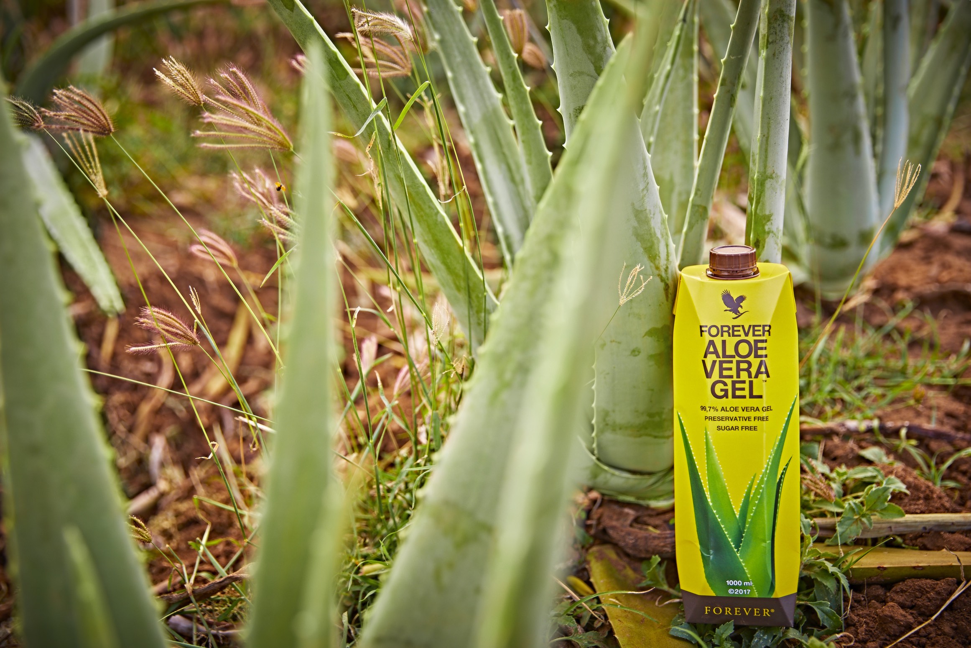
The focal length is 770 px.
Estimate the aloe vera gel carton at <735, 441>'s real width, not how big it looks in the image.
81 mm
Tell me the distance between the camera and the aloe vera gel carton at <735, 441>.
515 mm
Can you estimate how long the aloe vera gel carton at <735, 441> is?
255 mm
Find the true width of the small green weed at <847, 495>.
80 mm
